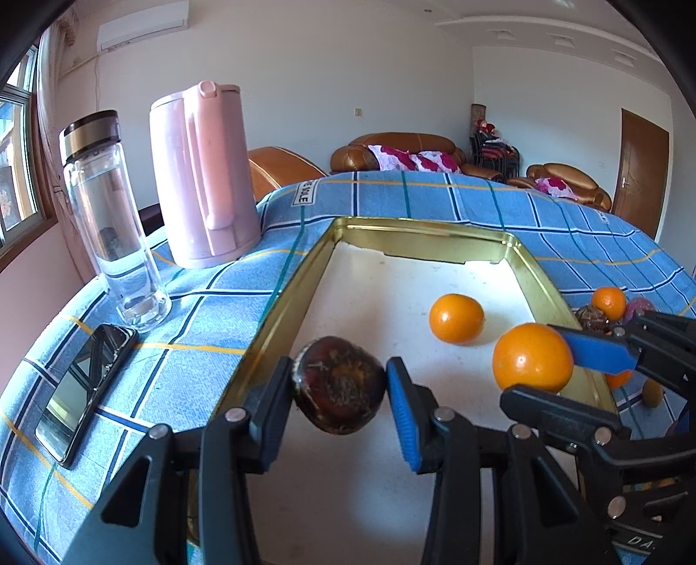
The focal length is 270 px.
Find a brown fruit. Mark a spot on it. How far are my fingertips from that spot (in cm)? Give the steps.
Where the fingertips would meet: pixel (339, 366), depth ~ 13.1 cm
Brown fruit: pixel (339, 384), depth ~ 10.0 cm
Ahead = object depth - fingertip depth = 10.0 - 13.1 = -3.1 cm
Right of the fingertips ~ 0.0 cm
Down from the fingertips ~ -0.1 cm
Distance = sqrt(ahead**2 + right**2 + down**2) = sqrt((-3.1)**2 + 0.0**2 + (-0.1)**2) = 3.1 cm
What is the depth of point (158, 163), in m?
0.23
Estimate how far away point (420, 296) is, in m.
0.23
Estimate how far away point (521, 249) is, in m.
0.21
